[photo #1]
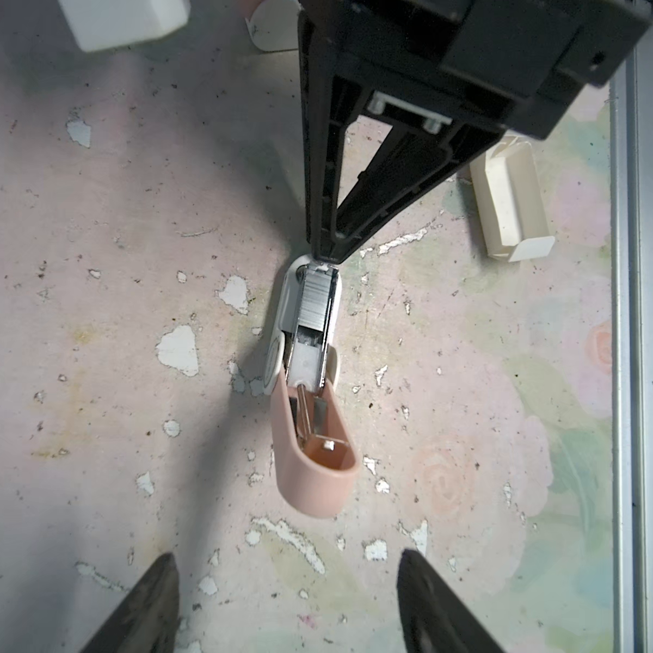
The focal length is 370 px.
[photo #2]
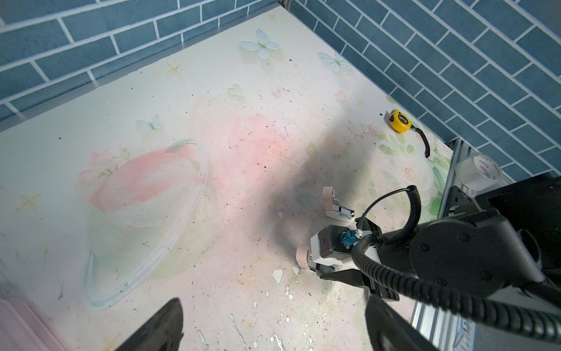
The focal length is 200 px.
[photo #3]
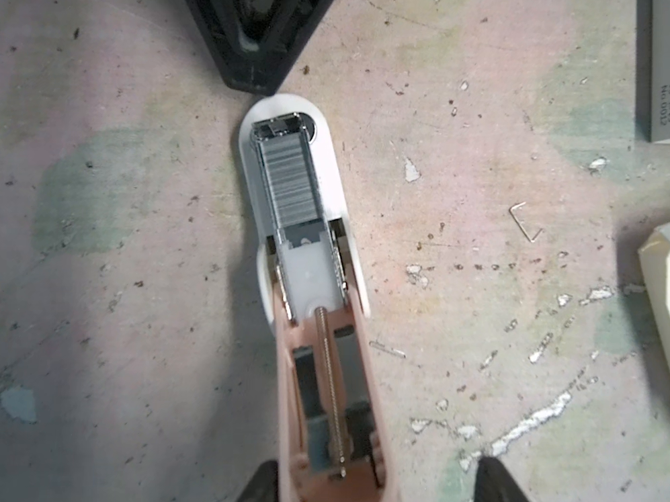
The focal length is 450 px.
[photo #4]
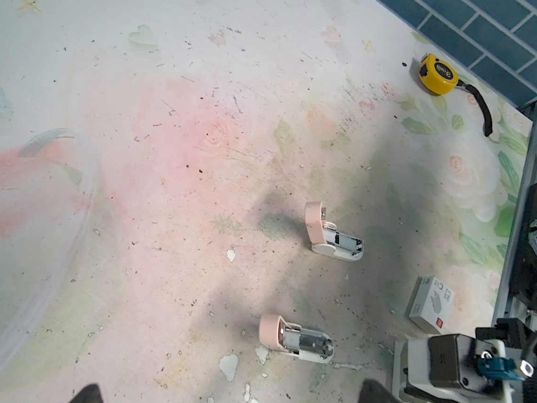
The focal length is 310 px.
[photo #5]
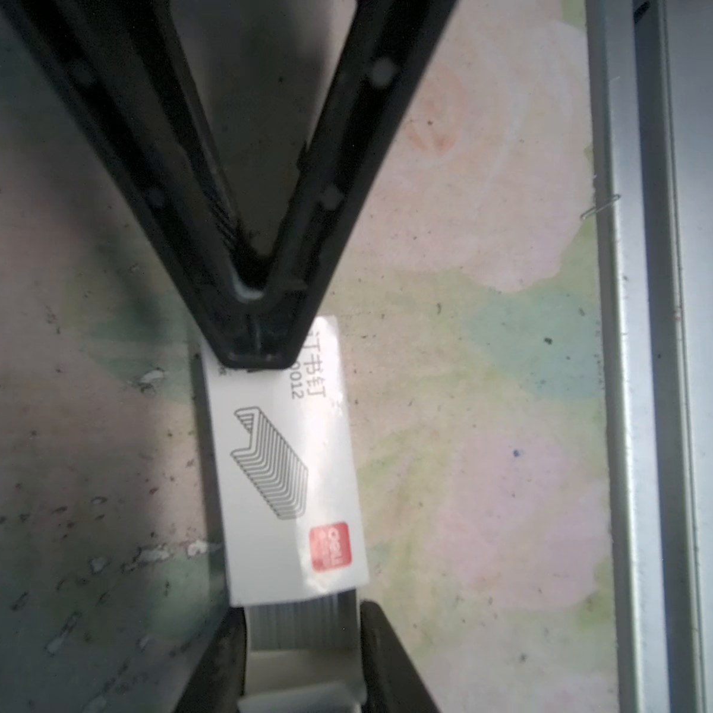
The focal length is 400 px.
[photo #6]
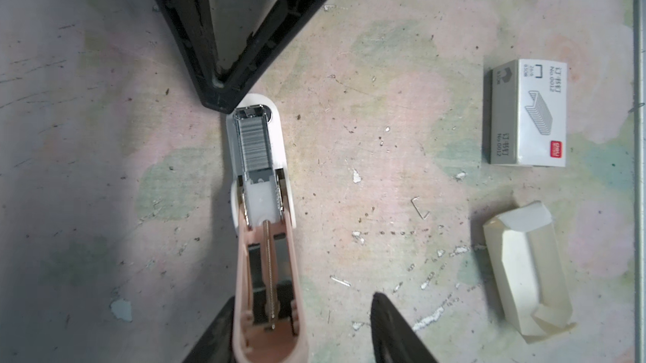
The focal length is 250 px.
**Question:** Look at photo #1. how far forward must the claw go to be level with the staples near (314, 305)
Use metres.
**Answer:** 0.091 meters

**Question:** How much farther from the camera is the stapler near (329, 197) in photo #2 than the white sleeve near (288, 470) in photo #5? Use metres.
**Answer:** 0.261 meters

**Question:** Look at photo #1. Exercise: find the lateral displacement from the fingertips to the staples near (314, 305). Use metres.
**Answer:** Right by 0.014 meters

